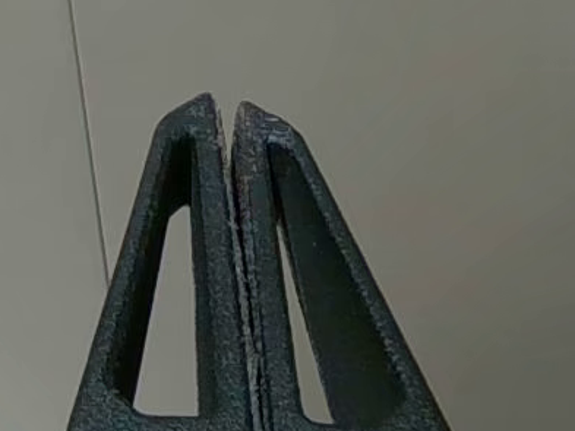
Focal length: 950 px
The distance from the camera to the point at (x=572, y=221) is 377 mm.
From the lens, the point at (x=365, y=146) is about 349 mm away.
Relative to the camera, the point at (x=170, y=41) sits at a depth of 315 mm.
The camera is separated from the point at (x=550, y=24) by 310 mm.
